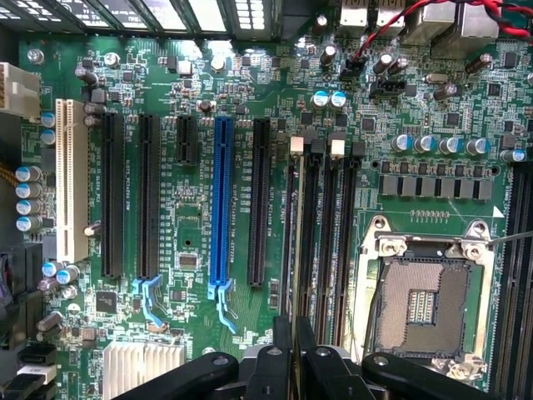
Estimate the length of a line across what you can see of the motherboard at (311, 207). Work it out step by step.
Physical size: about 27.1 cm
Endpoints: (22, 214), (508, 203)
Size in pixels = sqrt((508 - 22)^2 + (214 - 203)^2) = 486 px
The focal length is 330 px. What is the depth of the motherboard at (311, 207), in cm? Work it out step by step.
Distance from the camera = focal length * physical size / size in pixels = 330 * 27.1 / 486 = 18.4 cm
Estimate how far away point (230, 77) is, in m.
0.179
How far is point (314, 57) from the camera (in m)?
0.177
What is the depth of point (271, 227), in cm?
18.5
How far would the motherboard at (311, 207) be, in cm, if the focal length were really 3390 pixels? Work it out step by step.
Distance from the camera = focal length * physical size / size in pixels = 3390 * 27.1 / 486 = 189.0 cm
